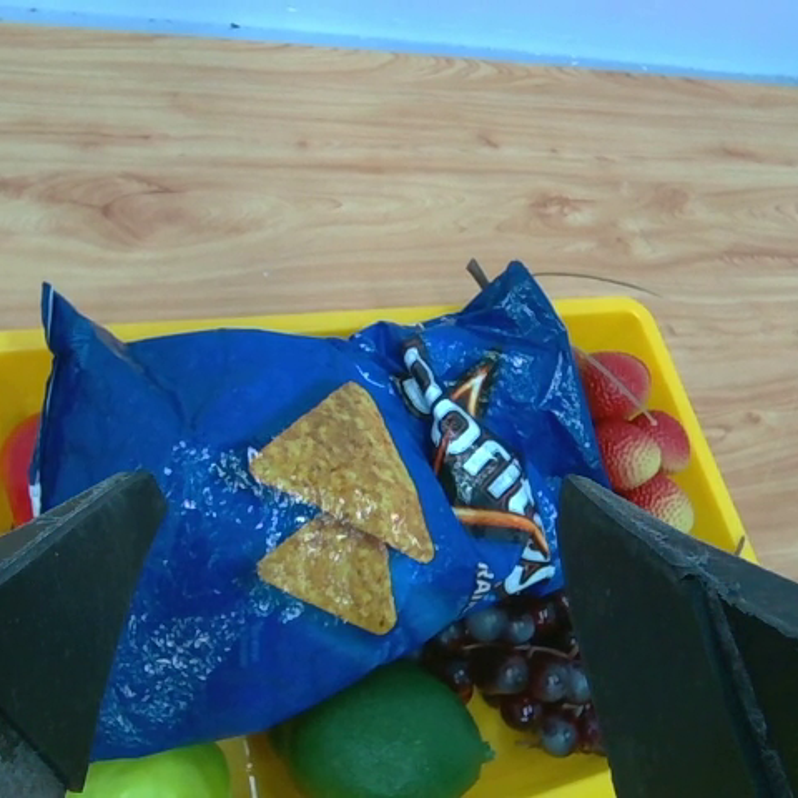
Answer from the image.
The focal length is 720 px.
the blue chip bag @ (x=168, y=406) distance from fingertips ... 128 mm.
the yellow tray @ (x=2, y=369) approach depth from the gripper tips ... 129 mm.
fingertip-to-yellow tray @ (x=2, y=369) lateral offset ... Left by 154 mm.
